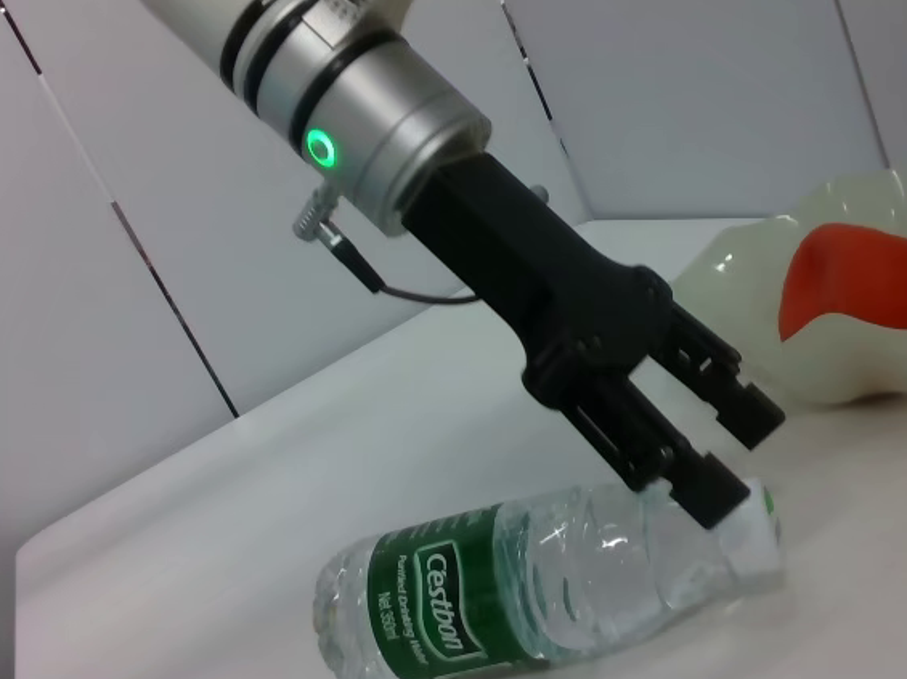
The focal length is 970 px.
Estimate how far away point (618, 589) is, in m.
0.343
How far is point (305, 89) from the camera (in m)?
0.332
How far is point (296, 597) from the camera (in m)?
0.502
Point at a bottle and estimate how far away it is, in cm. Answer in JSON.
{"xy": [524, 597], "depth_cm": 33.7}
